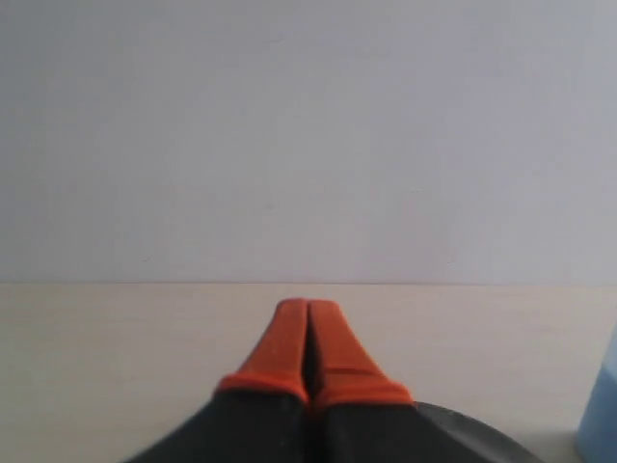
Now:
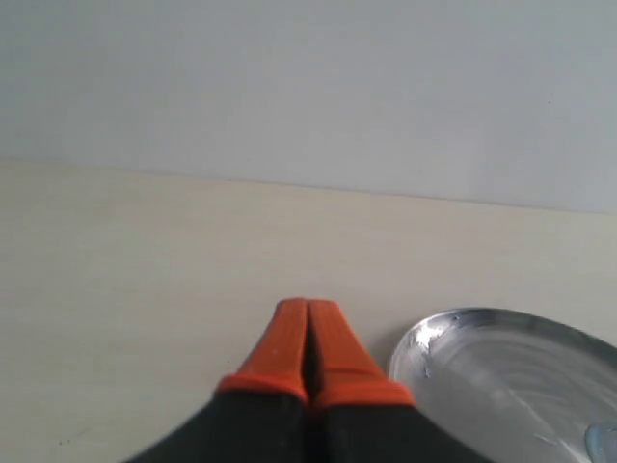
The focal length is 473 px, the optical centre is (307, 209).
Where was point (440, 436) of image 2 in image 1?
on the gripper
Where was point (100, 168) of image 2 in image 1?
out of view
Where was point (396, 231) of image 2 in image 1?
hidden
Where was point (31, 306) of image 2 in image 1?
out of view
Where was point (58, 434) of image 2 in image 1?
out of view
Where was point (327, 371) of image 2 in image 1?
on the gripper
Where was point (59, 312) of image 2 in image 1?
out of view
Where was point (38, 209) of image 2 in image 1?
out of view
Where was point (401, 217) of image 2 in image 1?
hidden
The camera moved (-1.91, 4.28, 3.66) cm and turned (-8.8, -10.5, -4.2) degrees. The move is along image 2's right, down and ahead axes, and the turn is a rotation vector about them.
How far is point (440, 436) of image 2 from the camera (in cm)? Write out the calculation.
Match in image 1: it moves with the camera, so can't triangulate
Estimated depth ≈ 6.6 cm
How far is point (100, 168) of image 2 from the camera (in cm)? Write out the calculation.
Match in image 1: out of view, so can't triangulate
Estimated depth ≈ 61.2 cm
